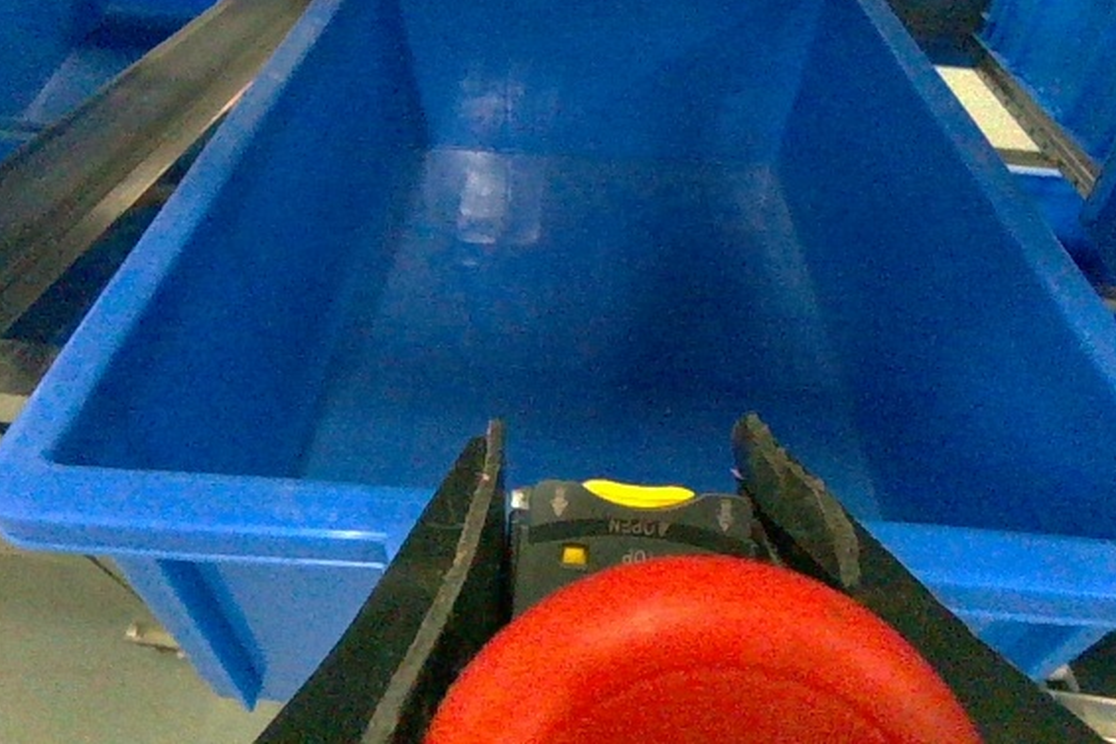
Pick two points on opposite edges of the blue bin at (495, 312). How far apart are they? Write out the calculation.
True size: about 35.7 cm
Opposite edges: (79, 328), (1092, 290)
Apparent size = sqrt((1092 - 79)^2 + (328 - 290)^2) = 1014 px
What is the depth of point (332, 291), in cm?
48.0
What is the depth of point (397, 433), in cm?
44.8
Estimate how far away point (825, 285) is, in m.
0.52
